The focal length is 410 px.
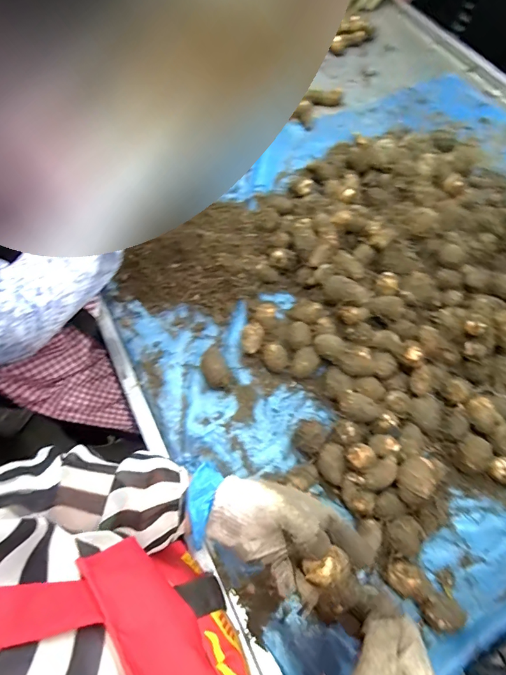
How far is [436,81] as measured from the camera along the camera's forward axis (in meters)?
0.999

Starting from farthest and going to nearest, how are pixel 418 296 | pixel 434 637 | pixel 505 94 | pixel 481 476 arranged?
pixel 505 94 → pixel 418 296 → pixel 481 476 → pixel 434 637

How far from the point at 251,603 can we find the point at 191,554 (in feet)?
0.306

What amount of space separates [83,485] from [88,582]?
0.143 meters

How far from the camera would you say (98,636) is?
0.227 m

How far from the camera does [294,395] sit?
0.609m

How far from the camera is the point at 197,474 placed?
1.318ft

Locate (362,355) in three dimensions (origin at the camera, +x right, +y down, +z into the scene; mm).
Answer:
(162, 26, 602)

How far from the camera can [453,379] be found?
1.910 feet

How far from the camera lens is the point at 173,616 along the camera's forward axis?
0.281 metres

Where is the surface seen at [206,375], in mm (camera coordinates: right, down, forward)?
(-67, 54, 583)

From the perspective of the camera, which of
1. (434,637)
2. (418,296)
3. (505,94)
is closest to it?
(434,637)

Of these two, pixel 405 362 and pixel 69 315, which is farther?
pixel 405 362

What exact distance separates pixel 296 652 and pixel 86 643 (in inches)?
13.35

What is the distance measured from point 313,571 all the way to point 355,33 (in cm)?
122.5

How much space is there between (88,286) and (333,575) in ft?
1.343

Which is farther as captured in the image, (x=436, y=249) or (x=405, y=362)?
(x=436, y=249)

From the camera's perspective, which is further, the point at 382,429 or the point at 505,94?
the point at 505,94

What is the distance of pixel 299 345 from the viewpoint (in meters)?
0.617

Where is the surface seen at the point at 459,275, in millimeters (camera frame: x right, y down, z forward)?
(334, -99, 656)

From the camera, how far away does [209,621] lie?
14.51 inches

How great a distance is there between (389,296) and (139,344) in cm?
39.8

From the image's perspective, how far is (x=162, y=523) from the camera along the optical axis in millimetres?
377
